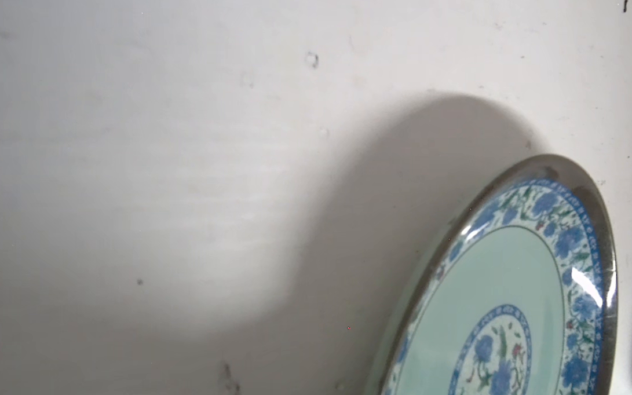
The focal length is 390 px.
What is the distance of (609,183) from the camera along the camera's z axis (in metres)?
0.17

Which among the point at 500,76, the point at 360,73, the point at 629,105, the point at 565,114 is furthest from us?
the point at 629,105

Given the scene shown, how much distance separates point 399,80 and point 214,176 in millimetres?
51

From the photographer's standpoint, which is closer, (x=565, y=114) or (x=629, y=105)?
(x=565, y=114)

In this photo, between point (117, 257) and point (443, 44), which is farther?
point (443, 44)

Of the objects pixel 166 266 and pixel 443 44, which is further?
pixel 443 44

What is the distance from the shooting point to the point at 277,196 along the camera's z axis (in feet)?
0.27

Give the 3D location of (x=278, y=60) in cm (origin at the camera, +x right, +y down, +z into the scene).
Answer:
(-0.7, -2.5, 8.1)

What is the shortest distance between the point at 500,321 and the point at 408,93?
8.2 cm

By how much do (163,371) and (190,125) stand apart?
0.04m

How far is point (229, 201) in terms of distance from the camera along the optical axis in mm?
78

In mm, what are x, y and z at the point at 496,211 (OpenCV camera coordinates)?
(55, 4, 114)

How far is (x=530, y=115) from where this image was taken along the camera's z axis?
130 millimetres

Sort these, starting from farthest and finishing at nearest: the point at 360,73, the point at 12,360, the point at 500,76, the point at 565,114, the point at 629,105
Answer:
the point at 629,105
the point at 565,114
the point at 500,76
the point at 360,73
the point at 12,360

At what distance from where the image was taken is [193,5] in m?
0.07

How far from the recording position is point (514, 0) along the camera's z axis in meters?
0.12

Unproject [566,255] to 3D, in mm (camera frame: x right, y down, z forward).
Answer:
(95, 20, 138)

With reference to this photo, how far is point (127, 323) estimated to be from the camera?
0.07 meters

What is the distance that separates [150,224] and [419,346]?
0.08 metres

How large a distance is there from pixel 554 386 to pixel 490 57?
12.7 cm

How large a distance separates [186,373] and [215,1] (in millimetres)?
65

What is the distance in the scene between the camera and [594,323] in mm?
152

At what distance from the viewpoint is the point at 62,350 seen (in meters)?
0.07
